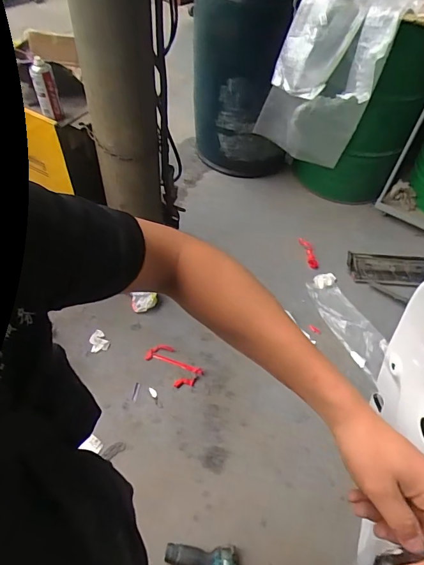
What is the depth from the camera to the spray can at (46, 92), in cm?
127.4
